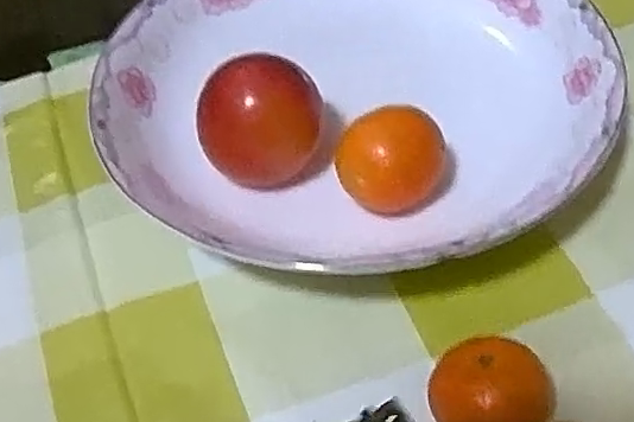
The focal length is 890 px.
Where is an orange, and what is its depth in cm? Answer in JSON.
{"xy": [390, 159], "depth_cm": 27.3}
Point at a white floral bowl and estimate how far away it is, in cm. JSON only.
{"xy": [508, 174], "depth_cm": 29.8}
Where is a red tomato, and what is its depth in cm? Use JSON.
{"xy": [261, 117], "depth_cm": 27.6}
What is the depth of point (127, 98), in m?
0.304
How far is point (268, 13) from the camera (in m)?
0.347
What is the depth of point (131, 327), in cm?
27.6
